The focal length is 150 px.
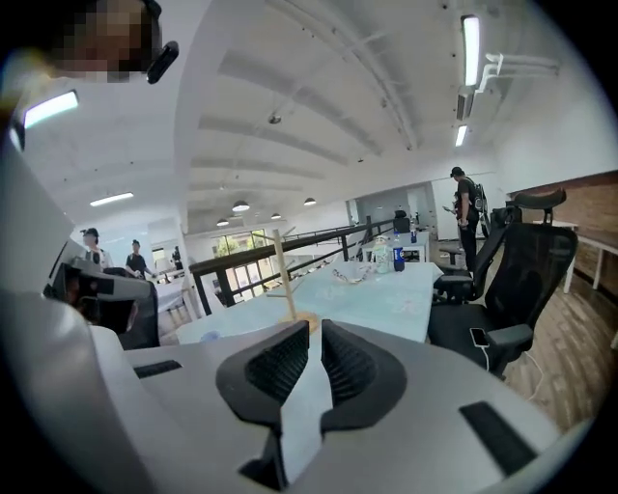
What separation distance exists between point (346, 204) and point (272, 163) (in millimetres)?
3340

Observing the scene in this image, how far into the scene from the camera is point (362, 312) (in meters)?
0.499

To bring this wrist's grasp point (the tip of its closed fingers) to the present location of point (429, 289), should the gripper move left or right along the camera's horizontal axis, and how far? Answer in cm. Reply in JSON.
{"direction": "right", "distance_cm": 50.6}

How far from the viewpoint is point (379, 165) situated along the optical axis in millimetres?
4859

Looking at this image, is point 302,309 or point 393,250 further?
point 393,250

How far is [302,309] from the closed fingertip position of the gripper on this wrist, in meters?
0.536

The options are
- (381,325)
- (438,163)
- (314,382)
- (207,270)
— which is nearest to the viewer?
(314,382)

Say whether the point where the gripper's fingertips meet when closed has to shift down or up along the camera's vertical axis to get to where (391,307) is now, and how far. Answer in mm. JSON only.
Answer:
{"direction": "down", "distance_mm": 167}

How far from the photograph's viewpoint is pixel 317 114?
2.648 meters

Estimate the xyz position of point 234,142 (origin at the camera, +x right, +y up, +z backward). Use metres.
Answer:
(-2.047, 2.722, -2.988)

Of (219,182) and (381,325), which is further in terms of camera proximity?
(219,182)

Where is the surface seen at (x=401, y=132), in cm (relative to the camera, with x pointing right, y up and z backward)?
(255.6, 338.3, -322.0)

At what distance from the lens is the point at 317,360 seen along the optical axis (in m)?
0.319

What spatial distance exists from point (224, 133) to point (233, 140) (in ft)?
1.113

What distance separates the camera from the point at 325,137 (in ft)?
12.551

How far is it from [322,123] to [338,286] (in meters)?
4.241

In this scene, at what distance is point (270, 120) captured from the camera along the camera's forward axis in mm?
1810

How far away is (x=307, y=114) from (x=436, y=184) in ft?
14.387

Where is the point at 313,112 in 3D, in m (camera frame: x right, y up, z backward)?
(-0.011, 3.058, -2.580)

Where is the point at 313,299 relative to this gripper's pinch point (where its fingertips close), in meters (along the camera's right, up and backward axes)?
(0.005, -0.193, -0.564)

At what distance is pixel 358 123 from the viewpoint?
3.159 m

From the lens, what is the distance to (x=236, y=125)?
2.521 m

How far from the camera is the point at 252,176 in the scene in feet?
15.434

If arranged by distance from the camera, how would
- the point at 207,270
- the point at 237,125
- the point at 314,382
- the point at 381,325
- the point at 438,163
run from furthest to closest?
the point at 438,163 > the point at 237,125 > the point at 207,270 > the point at 381,325 > the point at 314,382

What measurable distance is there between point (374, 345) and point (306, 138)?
16.311 feet

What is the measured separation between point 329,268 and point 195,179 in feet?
16.932

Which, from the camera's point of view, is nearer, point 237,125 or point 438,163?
point 237,125
